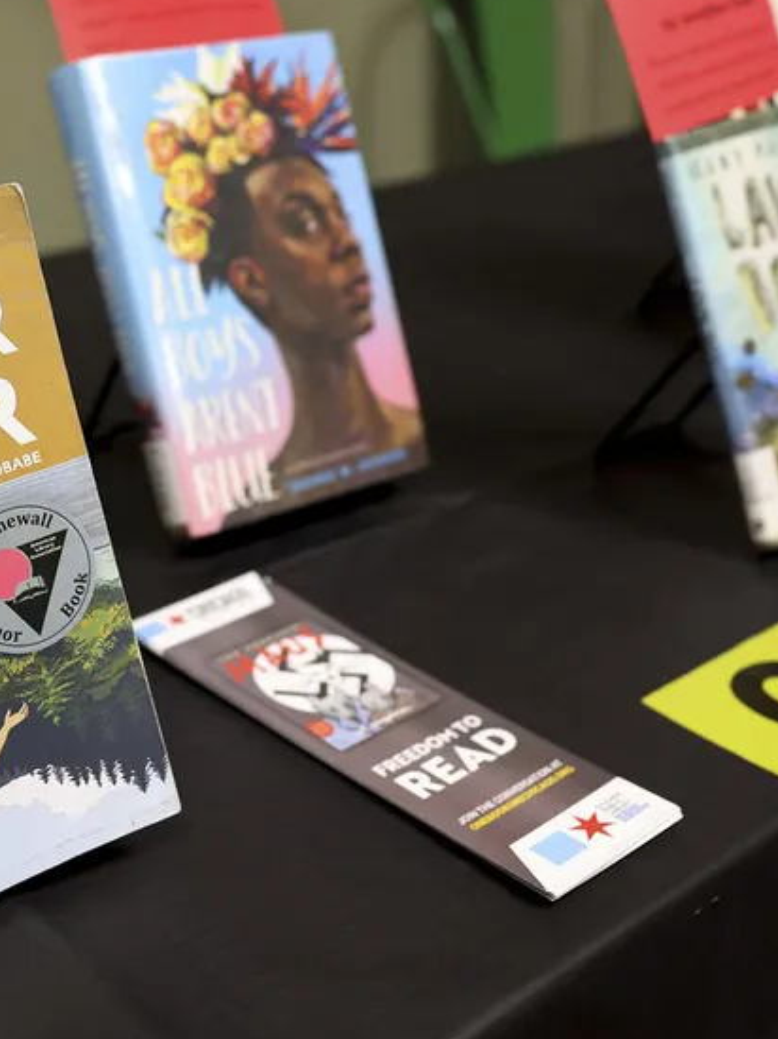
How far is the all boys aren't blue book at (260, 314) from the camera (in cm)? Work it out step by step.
Edge pixels: (187, 45), (304, 507)
Actual size: about 31.1 cm
Apparent size = sqrt((304 - 187)^2 + (507 - 45)^2) = 477 px
Focal length: about 1380 px
Depth = focal length * actual size / apparent size = 1380 * 31.1 / 477 = 90.0 cm
